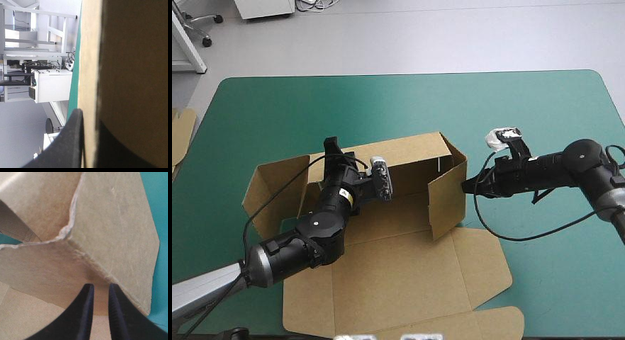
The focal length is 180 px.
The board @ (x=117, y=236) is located 0.04 m from the end effector's fingertips.
